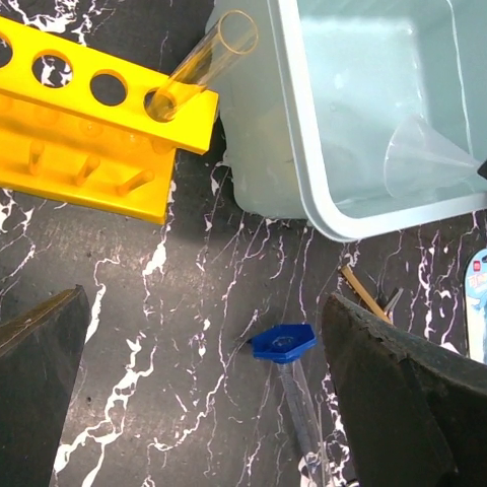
[request] which direction does the yellow holed tube rack @ column 44, row 131 need to be dragged to reach the pale teal plastic bin @ column 483, row 65, right or left?
[reply] Right
[request] Moving 400 mm along the pointing direction, do the gripper's fingertips undershoot the yellow holed tube rack @ column 44, row 131? (yes/no)
[reply] No
